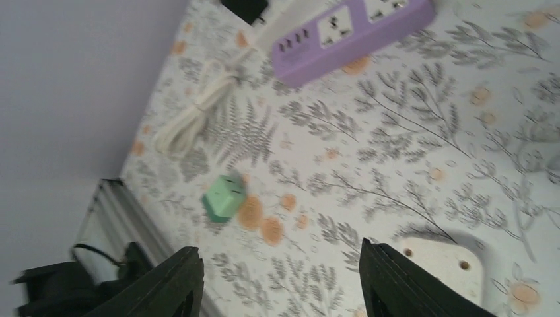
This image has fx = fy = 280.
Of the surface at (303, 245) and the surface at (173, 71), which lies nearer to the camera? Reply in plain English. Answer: The surface at (303, 245) is closer.
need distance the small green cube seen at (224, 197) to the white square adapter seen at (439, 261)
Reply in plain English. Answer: Just about 8.8 inches.
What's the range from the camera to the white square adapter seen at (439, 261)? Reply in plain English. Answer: About 7.8 inches from the camera.
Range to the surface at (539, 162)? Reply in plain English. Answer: It's about 7.4 inches away.
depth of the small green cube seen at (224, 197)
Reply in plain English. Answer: 13.0 inches.
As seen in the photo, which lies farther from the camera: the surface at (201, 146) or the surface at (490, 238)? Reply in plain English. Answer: The surface at (201, 146) is further.
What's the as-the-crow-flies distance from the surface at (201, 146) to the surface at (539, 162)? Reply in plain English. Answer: Around 14.7 inches.
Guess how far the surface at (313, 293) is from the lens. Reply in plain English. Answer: 10.6 inches from the camera.
